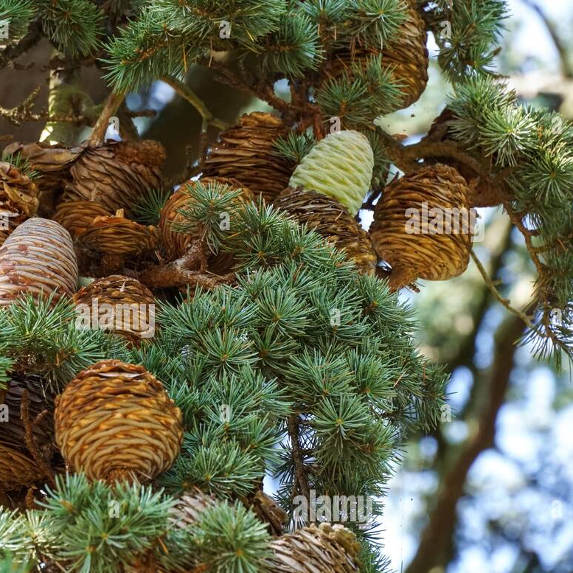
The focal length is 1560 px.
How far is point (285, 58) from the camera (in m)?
1.00
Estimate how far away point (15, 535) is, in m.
0.75
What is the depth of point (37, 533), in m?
0.75
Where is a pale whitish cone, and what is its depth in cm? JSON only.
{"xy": [117, 423], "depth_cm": 77.1}
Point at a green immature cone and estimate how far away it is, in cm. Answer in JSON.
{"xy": [338, 169], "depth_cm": 97.1}
